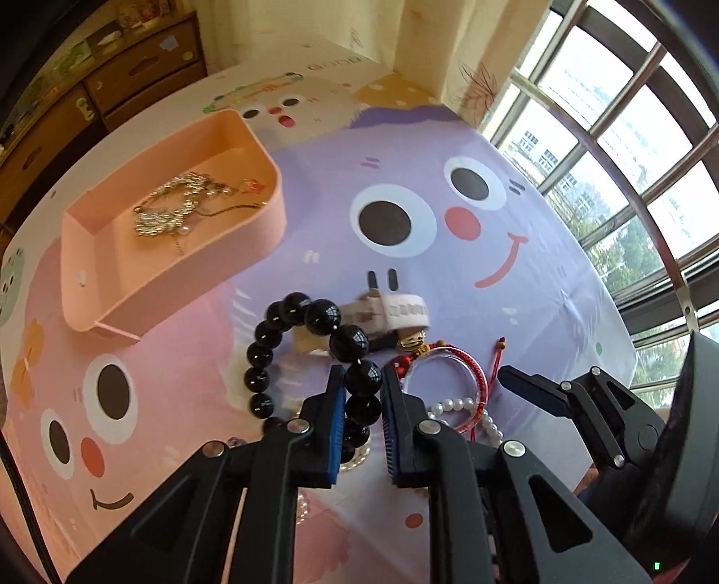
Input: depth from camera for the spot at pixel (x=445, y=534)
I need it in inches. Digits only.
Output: 1.6
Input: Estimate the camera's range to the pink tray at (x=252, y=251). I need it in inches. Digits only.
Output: 6.5
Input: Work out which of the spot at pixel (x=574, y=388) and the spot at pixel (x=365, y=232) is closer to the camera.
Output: spot at pixel (x=574, y=388)
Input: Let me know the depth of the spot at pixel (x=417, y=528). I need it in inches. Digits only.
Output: 5.5
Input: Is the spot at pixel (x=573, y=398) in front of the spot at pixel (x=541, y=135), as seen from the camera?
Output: yes
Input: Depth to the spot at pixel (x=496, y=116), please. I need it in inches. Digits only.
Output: 13.5
